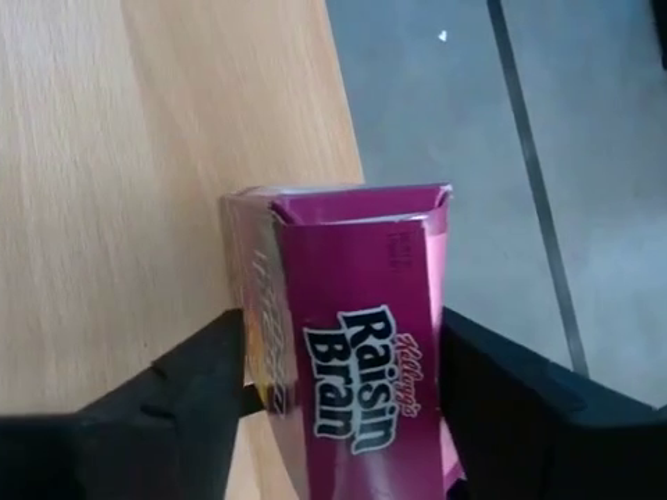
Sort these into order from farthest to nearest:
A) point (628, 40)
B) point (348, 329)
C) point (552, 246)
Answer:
1. point (628, 40)
2. point (552, 246)
3. point (348, 329)

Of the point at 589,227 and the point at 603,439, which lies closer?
the point at 603,439

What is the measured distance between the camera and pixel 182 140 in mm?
203

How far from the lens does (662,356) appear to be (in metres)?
2.011

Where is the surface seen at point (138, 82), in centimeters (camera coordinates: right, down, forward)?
(-8.9, -7.6, 19.7)

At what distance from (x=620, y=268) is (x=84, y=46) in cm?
218.8

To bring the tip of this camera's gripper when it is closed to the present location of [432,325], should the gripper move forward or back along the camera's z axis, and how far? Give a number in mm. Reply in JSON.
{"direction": "back", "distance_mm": 24}

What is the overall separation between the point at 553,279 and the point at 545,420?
1867mm

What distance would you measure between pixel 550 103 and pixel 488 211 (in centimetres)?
58.3

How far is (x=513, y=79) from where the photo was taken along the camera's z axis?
1.751m

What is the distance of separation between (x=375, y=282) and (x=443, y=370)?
31mm

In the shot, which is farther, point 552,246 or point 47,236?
point 552,246

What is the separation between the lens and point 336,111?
9.44 inches

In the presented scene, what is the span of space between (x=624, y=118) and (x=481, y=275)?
1106 mm

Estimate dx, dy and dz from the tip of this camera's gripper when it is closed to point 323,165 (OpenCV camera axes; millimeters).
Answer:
(-8, -62, 123)

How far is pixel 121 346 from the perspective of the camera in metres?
0.183

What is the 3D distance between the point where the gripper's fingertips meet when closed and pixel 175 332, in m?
0.112

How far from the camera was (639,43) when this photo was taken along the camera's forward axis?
2.124 m

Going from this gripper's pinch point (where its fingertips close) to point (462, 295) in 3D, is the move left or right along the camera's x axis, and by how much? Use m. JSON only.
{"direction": "right", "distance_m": 0.425}

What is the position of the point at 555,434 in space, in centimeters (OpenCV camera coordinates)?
(3.1, 2.6, 6.4)

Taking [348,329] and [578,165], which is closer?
[348,329]

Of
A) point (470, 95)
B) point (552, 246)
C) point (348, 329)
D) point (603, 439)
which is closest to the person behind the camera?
point (603, 439)

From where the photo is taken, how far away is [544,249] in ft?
5.721

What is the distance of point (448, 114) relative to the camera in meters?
1.588

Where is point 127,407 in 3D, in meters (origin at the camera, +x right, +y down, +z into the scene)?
(-0.028, 0.022, 0.059)

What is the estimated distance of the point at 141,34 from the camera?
0.656ft

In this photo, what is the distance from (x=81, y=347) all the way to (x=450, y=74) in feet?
5.438
